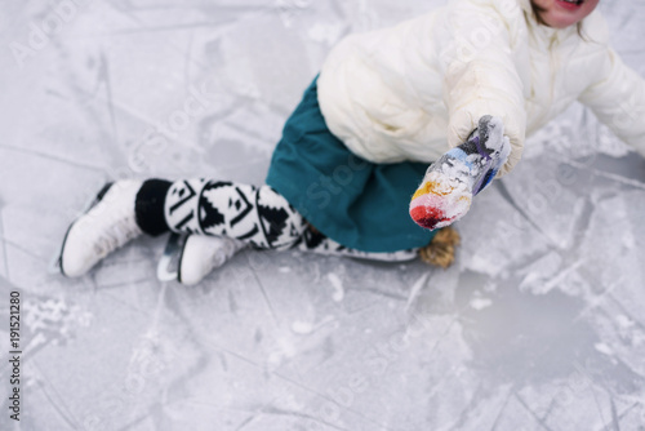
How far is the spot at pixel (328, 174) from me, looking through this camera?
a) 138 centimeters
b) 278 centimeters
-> a
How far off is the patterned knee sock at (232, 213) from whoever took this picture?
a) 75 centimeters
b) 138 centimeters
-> b
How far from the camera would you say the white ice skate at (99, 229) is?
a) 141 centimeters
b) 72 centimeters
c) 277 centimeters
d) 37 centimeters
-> a
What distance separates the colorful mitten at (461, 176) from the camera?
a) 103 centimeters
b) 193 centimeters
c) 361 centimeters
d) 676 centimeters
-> a
